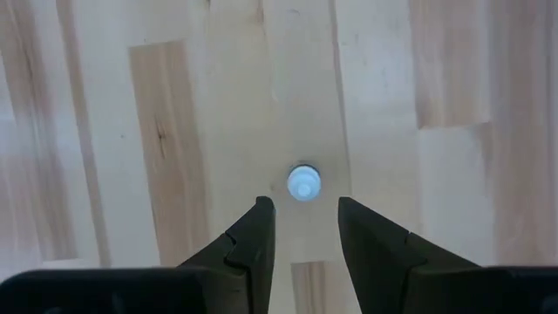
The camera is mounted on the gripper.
Projected onto the approach axis, the distance from the fingertips to the small pale food coloring bottle at (304,184) comes to 0.036 meters.
